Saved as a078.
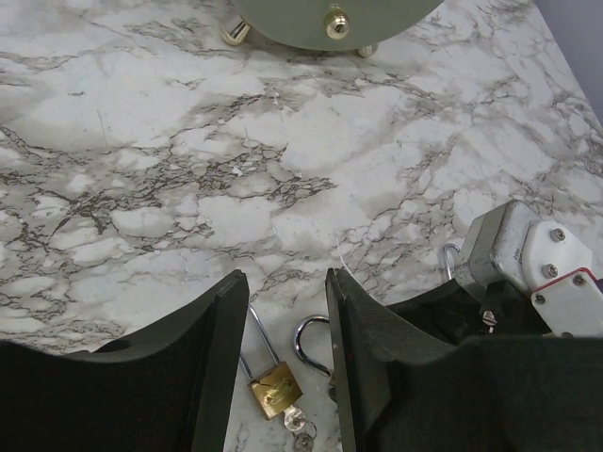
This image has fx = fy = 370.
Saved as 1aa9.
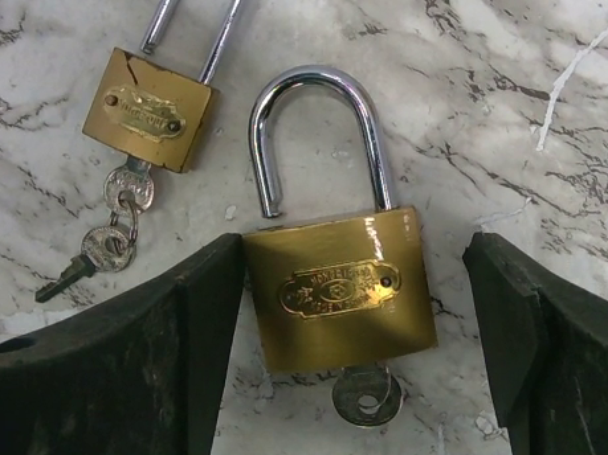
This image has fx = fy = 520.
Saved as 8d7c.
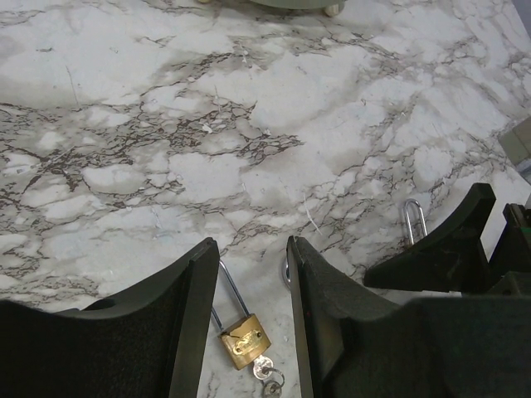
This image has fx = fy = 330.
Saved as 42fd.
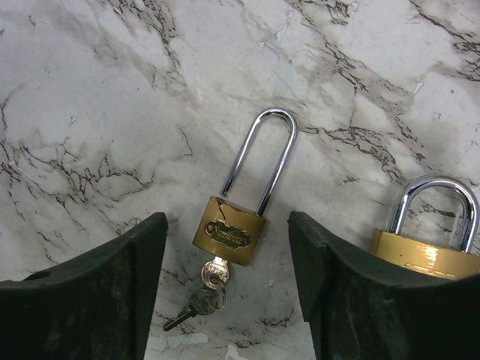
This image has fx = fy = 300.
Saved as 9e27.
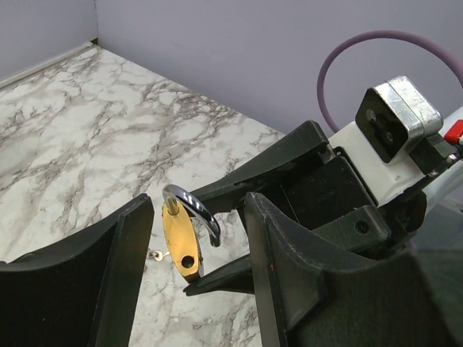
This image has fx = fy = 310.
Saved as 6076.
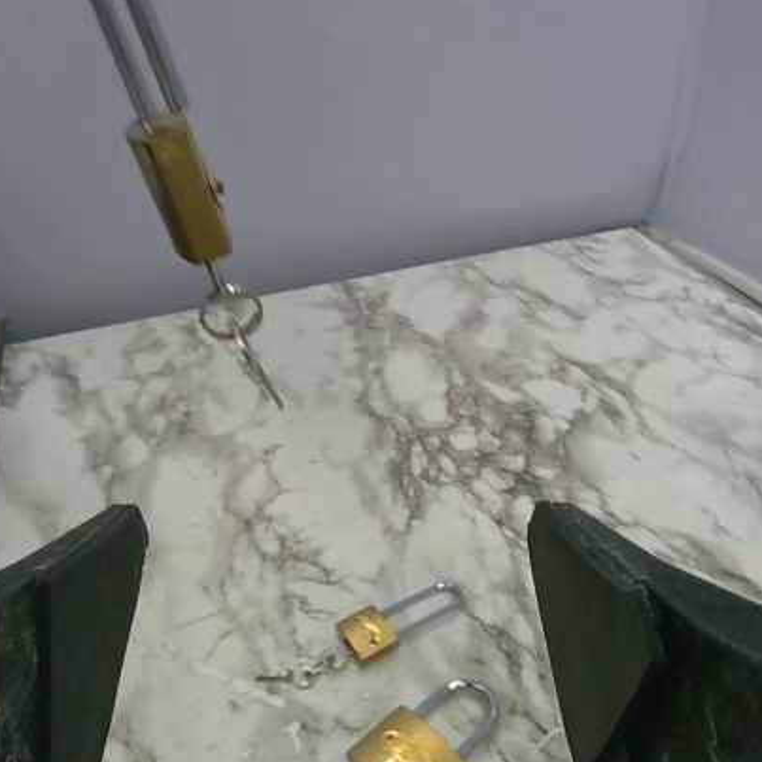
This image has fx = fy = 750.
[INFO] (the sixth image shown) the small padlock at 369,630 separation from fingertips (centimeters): 30
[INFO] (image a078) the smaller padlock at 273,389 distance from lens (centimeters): 24
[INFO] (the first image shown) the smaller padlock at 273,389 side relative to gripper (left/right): left
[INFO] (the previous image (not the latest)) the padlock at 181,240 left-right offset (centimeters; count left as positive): 1
